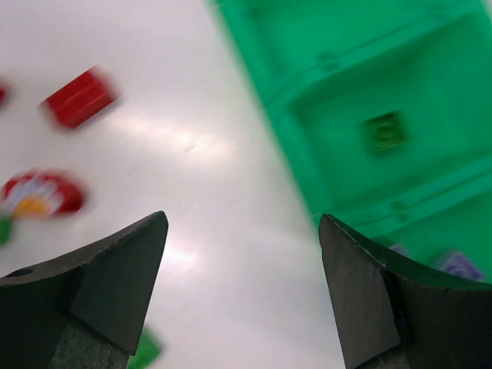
Q: To keep clear of the purple lego at [455, 264], which way should the gripper head, left or right, from the camera's view?
A: Left.
Q: Suppose someone at the camera is told the green lego at [149, 349] is leftward of the purple lego at [455, 264]. Were they told the truth?
A: Yes.
Q: In standard image coordinates, where y grows downward, which of the green lego at [149, 349] or the purple lego at [455, 264] has the smaller y value?
A: The purple lego.
Q: From the camera's perspective, if the gripper moves sideways to knock the green lego at [149, 349] aside, is the gripper side closest to the green lego at [149, 349] its left or right?
A: Left.
